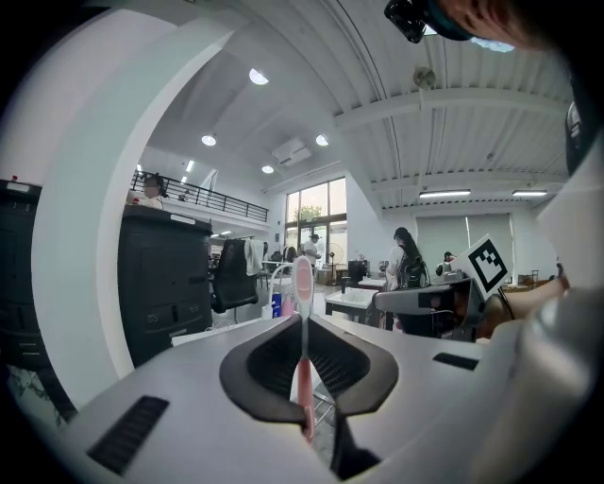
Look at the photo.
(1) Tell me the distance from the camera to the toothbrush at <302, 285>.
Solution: Close to 0.11 metres.
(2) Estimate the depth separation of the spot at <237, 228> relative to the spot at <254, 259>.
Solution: That's about 5.03 metres.
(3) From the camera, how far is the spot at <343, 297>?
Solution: 1.36 metres.
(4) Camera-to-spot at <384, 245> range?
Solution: About 4.24 metres from the camera.
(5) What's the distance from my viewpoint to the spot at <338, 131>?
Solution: It's 1.49 metres away.
